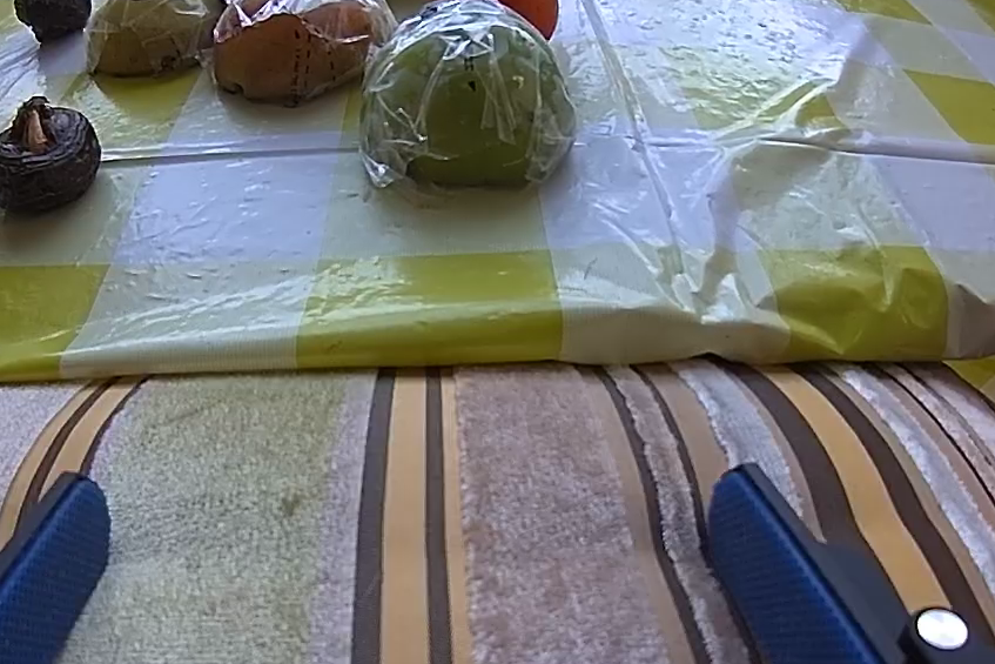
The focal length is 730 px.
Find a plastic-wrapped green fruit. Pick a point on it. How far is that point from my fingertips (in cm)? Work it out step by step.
Where the fingertips would meet: pixel (416, 482), depth ≈ 12.9 cm
Plastic-wrapped green fruit: pixel (468, 108), depth ≈ 18.3 cm
Ahead = object depth − fingertip depth = 18.3 − 12.9 = 5.4 cm
Right of the fingertips ≈ 1.4 cm
Down from the fingertips ≈ -8.1 cm
Straight-line distance = √(ahead² + right² + down²) = √(5.4² + 1.4² + (-8.1)²) = 9.8 cm
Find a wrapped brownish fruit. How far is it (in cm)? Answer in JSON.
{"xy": [300, 44], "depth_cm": 22.3}
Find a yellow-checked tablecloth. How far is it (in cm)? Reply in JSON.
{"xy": [203, 282], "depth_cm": 17.5}
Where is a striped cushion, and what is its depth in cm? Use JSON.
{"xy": [415, 623], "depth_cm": 10.3}
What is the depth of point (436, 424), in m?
0.140
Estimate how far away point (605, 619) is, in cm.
10.3
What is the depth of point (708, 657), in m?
0.095
